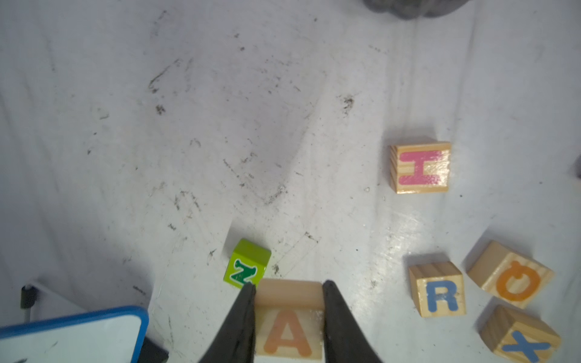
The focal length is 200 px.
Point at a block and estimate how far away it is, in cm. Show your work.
Position in the image: (509, 275)
Edge pixels: (499, 297), (520, 254)
Apparent size = √((520 − 499)² + (297 − 254)²) = 48 px
Real size ≈ 3.0 cm
Depth = focal length × real size ÷ apparent size = 200 × 3.0 ÷ 48 = 12.5 cm
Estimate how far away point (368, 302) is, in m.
0.167
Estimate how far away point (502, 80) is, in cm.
12.1
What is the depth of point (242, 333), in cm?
6.8
